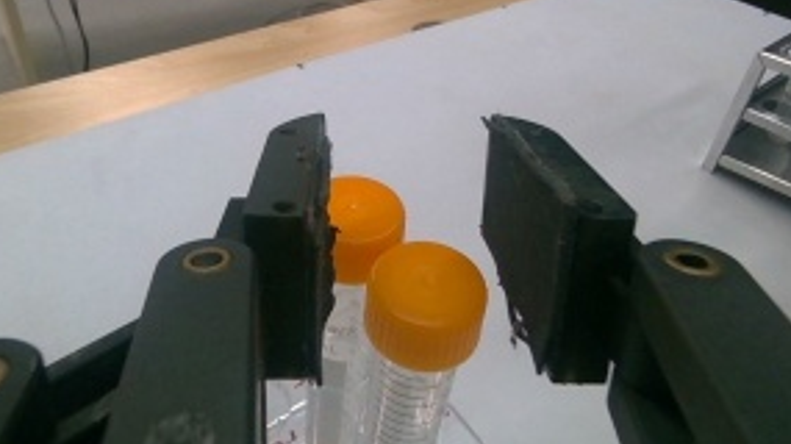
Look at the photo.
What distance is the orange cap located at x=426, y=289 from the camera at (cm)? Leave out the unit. 10.2
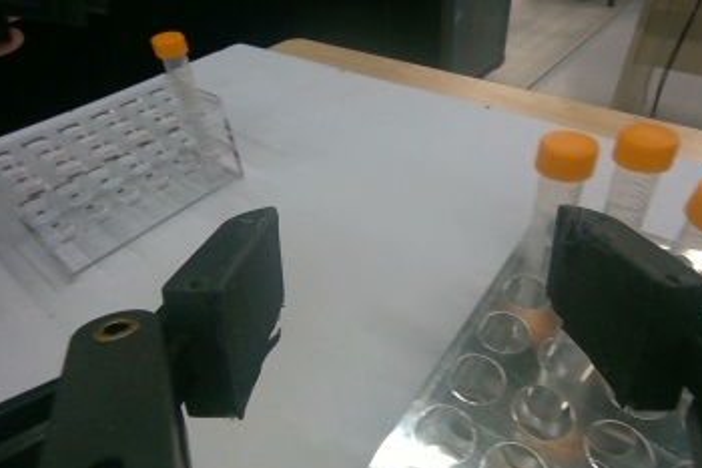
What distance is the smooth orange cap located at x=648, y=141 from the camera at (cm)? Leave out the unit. 15.8
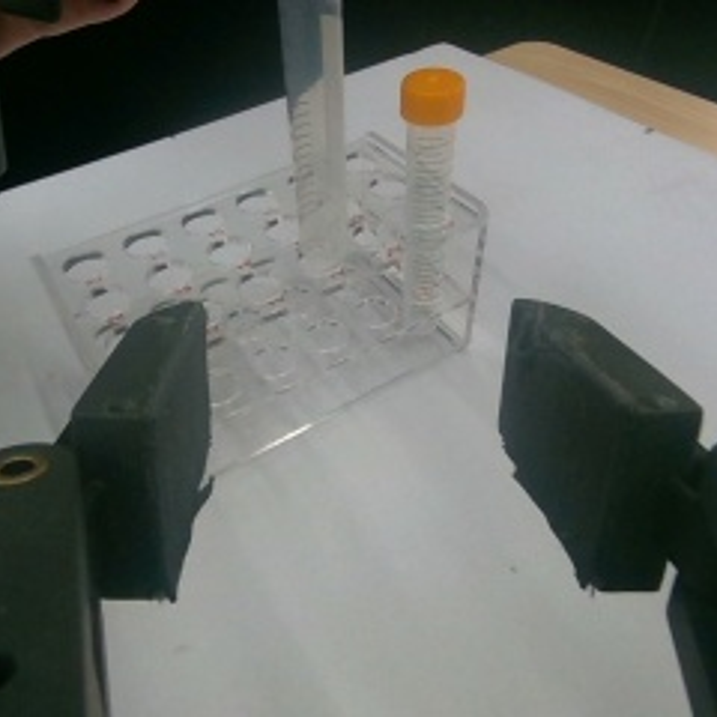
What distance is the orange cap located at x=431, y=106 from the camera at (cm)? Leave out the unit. 20.6
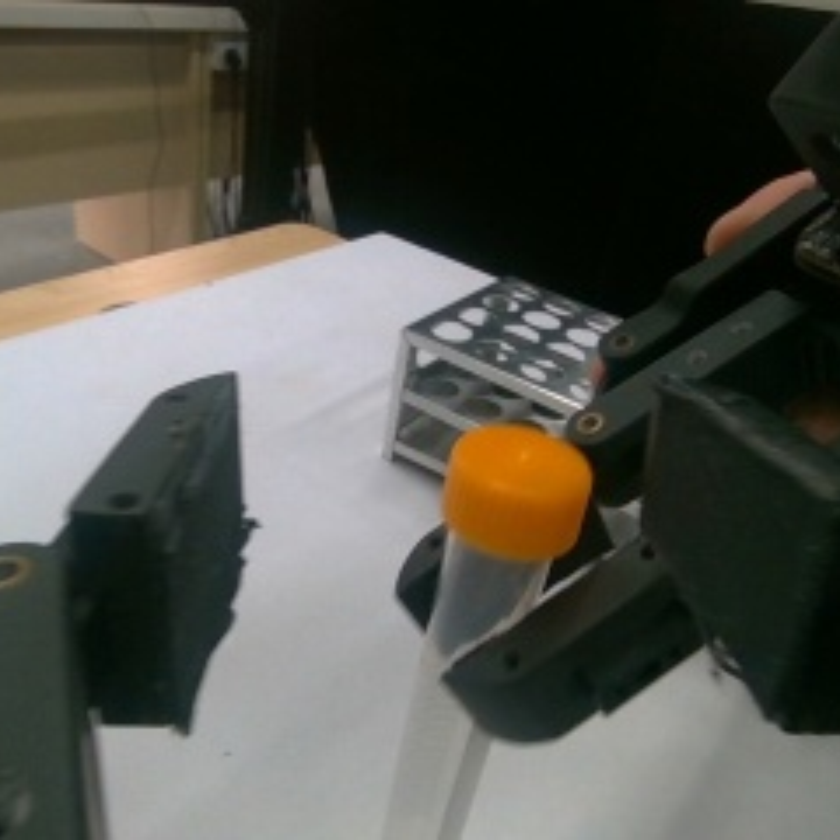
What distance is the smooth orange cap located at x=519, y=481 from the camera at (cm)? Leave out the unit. 10.5
